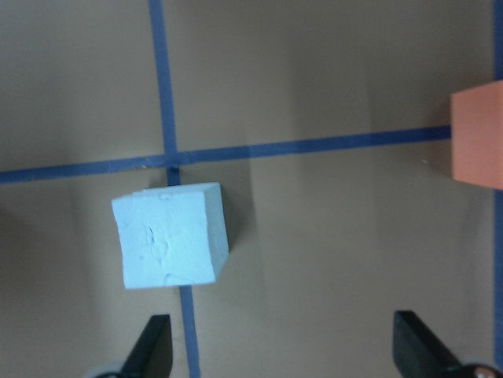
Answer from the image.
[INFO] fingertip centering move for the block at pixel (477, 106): Right by 0.130 m, up by 0.101 m.
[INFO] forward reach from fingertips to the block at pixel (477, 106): 0.083 m.
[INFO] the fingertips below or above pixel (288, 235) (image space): Below.
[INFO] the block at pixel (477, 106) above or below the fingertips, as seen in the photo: Above.
